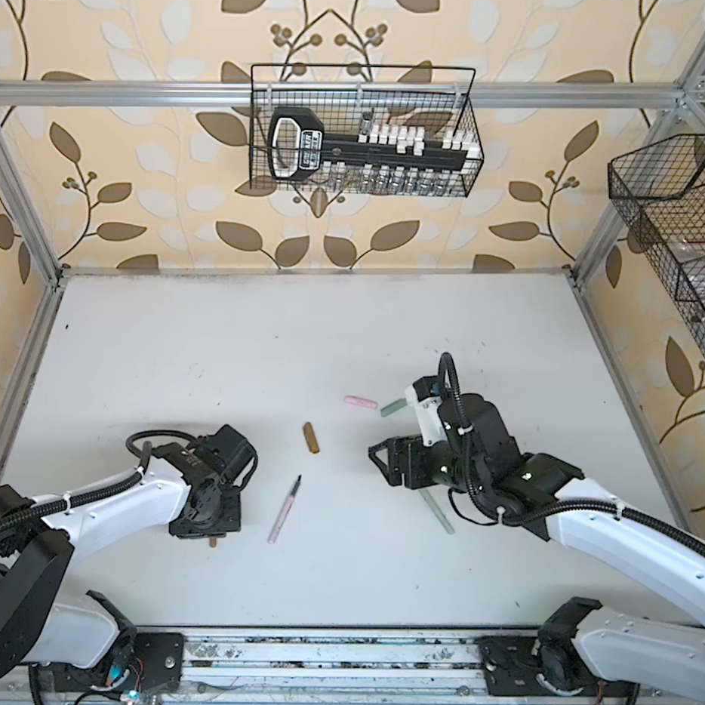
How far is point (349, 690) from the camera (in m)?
0.743
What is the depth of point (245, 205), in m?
1.122
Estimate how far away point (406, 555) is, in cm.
84.5
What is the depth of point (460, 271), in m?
1.249
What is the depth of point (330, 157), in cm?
86.4
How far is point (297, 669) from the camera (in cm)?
75.9
